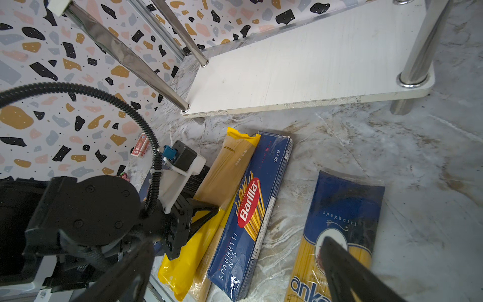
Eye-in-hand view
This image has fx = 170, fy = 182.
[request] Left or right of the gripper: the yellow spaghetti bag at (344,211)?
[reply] right
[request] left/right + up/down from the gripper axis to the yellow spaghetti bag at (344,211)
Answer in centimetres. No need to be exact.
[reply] right by 15, down by 9
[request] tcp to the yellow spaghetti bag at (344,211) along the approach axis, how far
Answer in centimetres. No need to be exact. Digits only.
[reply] 11
